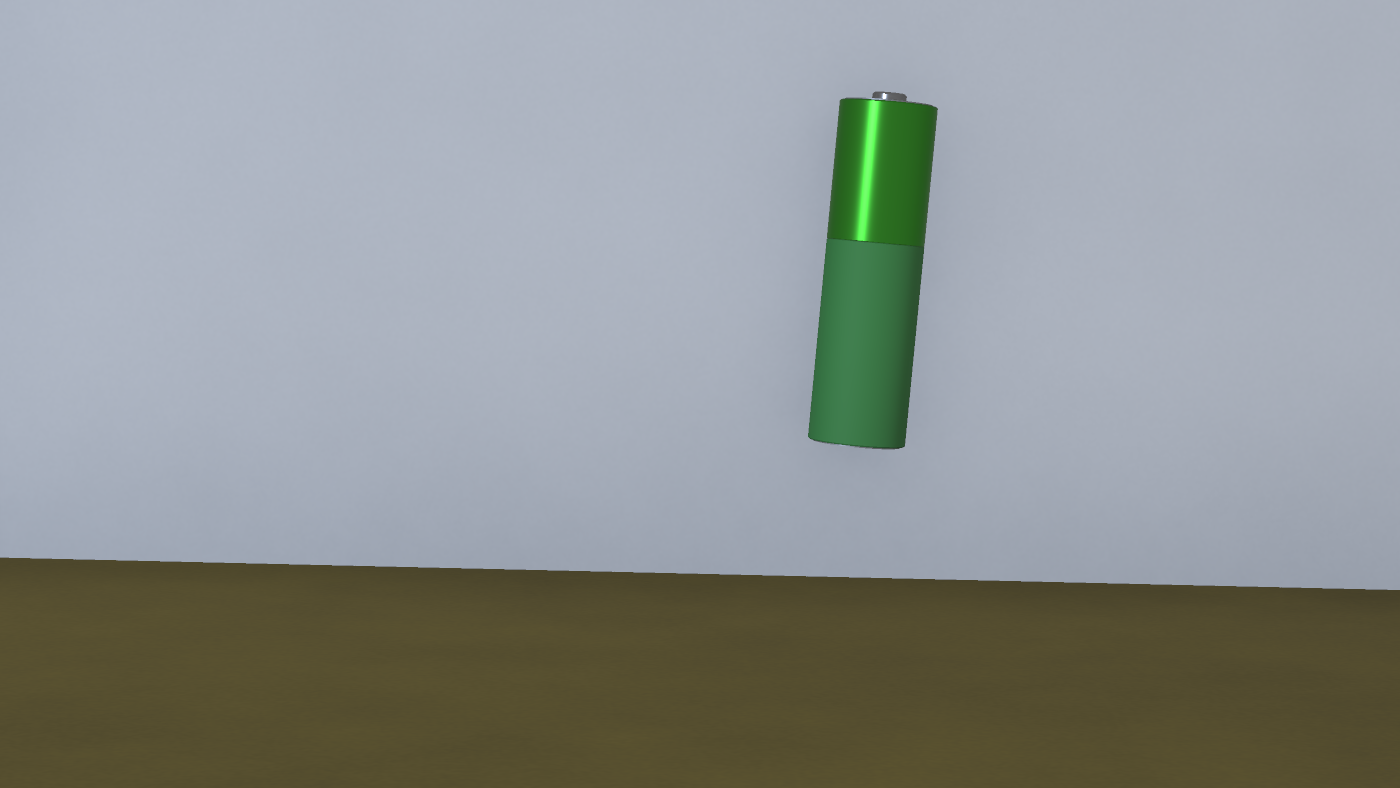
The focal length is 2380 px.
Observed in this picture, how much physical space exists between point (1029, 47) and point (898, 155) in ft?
0.098

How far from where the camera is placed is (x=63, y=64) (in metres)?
0.352

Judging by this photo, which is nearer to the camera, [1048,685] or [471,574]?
[1048,685]

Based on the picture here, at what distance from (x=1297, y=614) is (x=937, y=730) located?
0.335 feet

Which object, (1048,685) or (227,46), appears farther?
(227,46)

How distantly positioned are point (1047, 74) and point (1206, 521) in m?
0.071

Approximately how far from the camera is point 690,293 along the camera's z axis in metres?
0.355

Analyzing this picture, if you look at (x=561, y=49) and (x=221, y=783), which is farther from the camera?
(x=561, y=49)

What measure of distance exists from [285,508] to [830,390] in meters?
0.084

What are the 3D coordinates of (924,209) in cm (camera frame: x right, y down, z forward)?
(3.2, -2.7, 34.3)

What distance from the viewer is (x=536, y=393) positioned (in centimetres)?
35.6

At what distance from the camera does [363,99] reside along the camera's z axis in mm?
353

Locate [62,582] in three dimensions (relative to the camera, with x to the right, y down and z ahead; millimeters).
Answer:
(-90, 26, 334)

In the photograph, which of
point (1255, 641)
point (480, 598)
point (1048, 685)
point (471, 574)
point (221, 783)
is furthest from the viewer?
point (471, 574)

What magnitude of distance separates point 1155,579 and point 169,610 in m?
0.145

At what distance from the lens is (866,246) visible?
34.0cm

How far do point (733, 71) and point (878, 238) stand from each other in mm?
35

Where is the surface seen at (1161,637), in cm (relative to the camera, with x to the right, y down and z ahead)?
(6.0, 3.2, 31.0)

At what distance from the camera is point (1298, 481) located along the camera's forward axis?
357 mm

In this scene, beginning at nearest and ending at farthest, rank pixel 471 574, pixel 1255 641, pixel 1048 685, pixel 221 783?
1. pixel 221 783
2. pixel 1048 685
3. pixel 1255 641
4. pixel 471 574

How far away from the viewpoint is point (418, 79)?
0.352 meters

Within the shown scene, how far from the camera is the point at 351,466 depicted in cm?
35.6

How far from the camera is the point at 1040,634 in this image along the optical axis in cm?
31.0
